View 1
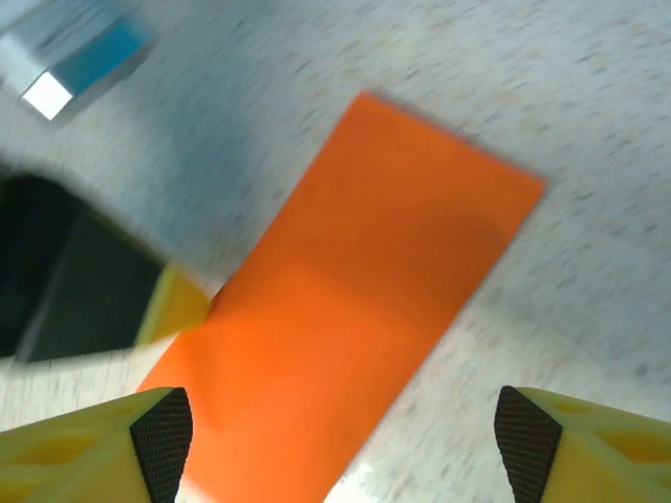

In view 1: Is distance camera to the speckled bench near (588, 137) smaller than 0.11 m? No.
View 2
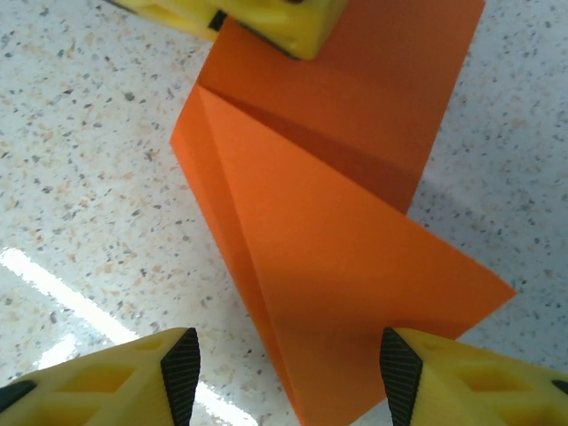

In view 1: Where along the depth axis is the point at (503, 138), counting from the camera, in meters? 0.18
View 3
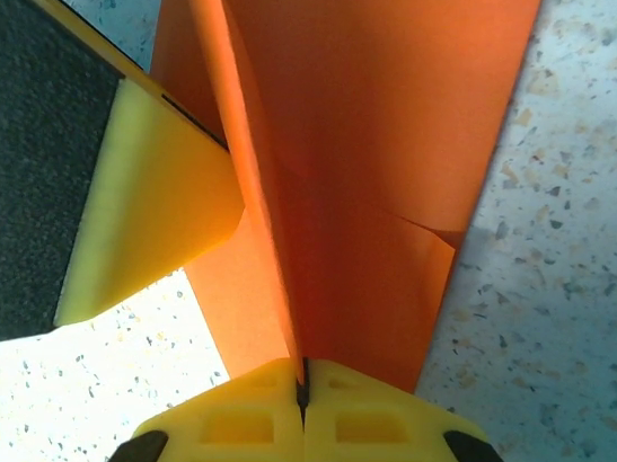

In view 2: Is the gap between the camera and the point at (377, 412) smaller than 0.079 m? No.
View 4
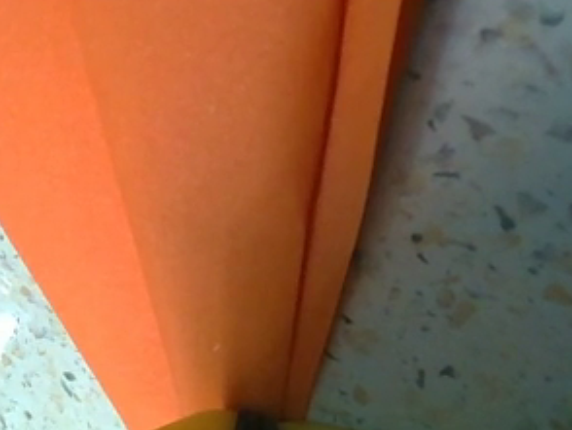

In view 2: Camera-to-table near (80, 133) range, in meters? 0.13
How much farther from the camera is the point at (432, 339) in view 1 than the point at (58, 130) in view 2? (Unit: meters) 0.05
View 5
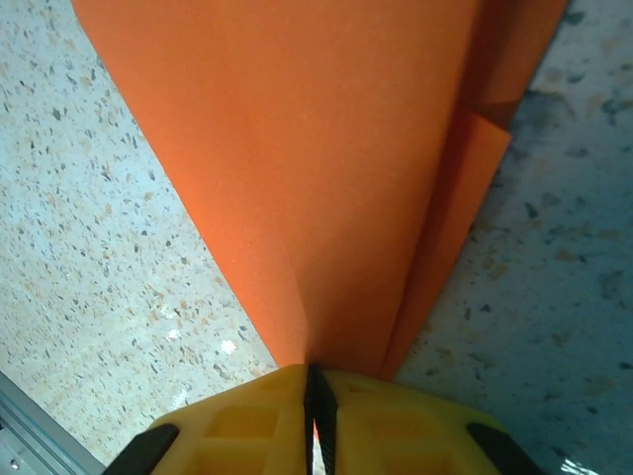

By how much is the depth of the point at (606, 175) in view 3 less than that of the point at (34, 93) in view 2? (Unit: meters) 0.06
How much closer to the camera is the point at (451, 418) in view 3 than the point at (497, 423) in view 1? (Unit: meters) 0.03
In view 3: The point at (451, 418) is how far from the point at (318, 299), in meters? 0.04
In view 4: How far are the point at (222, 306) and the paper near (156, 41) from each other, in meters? 0.03
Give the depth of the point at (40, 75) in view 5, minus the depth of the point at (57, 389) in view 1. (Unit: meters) -0.14
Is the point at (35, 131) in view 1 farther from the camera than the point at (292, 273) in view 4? Yes.
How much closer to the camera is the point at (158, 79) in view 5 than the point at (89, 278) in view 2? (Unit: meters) 0.05
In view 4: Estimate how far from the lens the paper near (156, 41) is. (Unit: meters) 0.07
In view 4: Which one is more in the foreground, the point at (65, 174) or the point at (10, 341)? point at (65, 174)
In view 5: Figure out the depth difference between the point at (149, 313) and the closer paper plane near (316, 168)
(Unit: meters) 0.06
